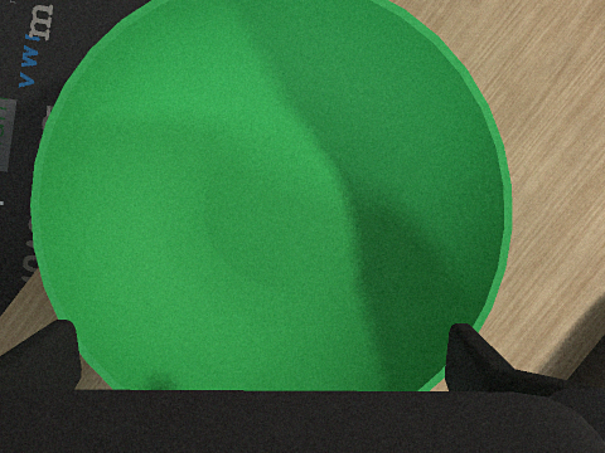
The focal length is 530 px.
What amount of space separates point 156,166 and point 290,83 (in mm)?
69

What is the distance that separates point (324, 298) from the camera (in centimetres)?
24.2

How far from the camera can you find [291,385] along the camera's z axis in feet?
0.736

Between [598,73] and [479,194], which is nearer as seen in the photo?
[479,194]

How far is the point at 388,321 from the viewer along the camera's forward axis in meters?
0.229

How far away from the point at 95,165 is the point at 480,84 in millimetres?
171

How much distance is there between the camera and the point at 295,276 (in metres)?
0.243

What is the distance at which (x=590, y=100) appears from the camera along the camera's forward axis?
23.8 cm

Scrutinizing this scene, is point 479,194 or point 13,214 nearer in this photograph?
point 479,194

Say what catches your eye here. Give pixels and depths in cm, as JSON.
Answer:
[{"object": "bowl", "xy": [271, 199], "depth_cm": 24.1}]

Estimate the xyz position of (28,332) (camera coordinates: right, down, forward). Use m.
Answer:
(-0.128, 0.050, 0.253)

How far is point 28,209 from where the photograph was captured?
0.823 feet

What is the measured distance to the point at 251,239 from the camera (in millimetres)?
243

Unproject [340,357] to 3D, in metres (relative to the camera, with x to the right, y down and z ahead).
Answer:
(0.017, 0.057, 0.229)

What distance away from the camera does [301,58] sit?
223 millimetres

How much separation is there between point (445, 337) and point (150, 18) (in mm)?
162

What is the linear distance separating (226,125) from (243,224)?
4.5 cm
